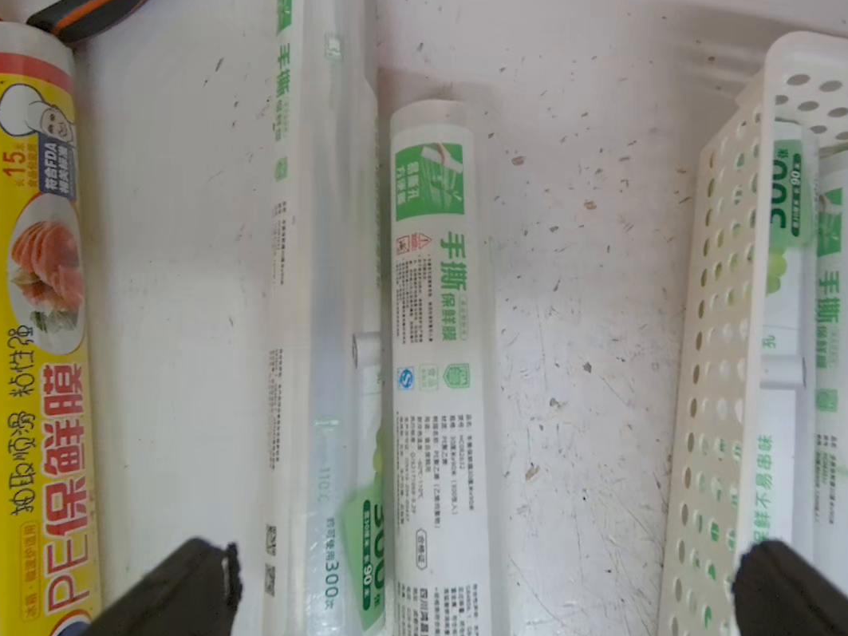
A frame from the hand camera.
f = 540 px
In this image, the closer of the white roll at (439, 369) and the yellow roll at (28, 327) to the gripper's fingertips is the white roll.
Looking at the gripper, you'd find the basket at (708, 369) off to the right in this shot.
